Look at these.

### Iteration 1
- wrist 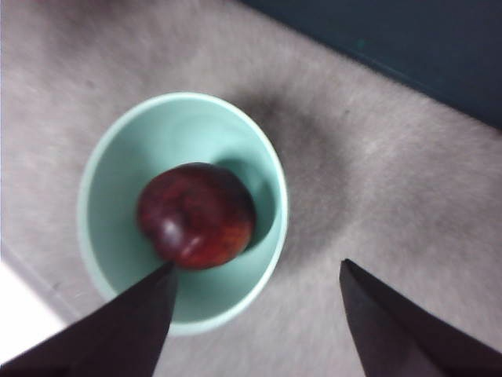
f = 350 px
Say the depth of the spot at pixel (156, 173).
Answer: 9.2 in
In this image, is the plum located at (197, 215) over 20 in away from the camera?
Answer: No
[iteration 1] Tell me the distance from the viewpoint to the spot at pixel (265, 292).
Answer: 8.7 in
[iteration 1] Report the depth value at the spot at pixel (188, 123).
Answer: 8.3 in

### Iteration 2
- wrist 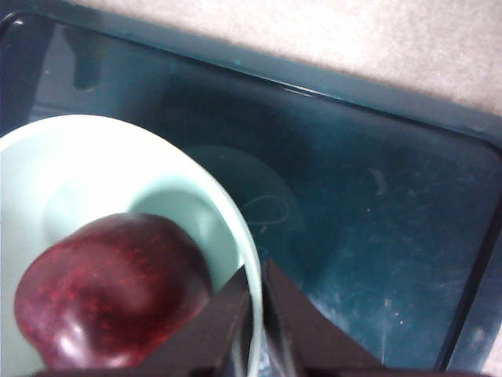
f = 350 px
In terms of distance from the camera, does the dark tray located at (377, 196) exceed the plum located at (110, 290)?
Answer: Yes
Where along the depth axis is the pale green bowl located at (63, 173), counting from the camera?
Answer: 5.5 in
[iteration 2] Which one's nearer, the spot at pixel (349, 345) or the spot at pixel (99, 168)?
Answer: The spot at pixel (349, 345)
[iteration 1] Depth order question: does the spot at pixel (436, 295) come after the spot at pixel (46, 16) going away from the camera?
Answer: No
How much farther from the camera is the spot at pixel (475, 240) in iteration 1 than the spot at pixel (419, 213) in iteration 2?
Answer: 1.8 in
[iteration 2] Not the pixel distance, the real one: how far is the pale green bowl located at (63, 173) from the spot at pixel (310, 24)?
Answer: 4.6 in
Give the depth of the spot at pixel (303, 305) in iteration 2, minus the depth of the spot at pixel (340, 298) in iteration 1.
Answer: -4.6 in
